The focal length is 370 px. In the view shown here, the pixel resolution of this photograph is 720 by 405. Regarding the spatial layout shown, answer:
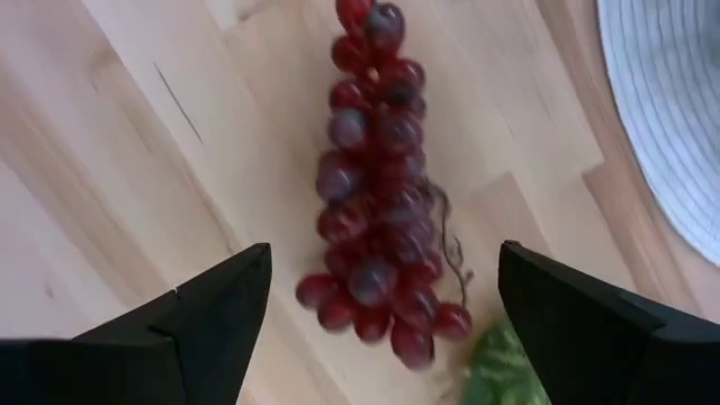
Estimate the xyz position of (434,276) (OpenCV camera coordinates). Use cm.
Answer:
(3.2, 3.2, 15.2)

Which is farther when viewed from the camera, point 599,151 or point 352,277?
point 599,151

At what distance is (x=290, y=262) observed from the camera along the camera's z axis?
186 millimetres

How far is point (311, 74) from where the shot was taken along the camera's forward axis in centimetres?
16.9

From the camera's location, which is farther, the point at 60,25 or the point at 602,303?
the point at 60,25

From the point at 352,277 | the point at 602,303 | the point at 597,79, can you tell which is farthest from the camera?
the point at 597,79

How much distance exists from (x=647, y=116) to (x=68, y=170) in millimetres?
280

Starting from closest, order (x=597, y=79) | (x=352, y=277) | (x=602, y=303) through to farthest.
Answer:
1. (x=602, y=303)
2. (x=352, y=277)
3. (x=597, y=79)

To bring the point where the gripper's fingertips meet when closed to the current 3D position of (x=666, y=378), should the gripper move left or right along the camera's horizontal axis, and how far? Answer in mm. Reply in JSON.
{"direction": "right", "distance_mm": 36}

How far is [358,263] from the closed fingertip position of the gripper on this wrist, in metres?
0.043

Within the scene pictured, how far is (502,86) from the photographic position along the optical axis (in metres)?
0.172

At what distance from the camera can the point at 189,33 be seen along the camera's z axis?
0.538 ft

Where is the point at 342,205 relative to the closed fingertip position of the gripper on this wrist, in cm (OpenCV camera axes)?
(-1.6, -1.6, 3.7)

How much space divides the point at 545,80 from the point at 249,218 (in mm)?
158

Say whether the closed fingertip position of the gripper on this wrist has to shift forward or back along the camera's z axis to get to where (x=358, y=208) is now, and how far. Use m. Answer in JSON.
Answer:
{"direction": "forward", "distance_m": 0.036}

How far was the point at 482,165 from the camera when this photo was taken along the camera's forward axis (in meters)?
0.179

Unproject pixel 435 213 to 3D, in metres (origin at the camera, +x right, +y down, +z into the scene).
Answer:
(0.039, 0.007, 0.183)

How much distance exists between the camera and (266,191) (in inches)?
7.03

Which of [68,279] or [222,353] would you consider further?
[68,279]

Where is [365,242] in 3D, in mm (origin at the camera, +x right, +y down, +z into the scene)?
(3, 18, 151)

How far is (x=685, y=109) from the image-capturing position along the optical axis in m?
0.172

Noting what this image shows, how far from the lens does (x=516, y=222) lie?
18.5 centimetres

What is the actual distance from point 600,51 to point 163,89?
0.673 feet

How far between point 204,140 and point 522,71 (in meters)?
0.154

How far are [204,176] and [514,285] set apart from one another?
0.145m

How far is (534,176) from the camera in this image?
18.1 cm

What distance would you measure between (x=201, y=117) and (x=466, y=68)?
0.126 meters
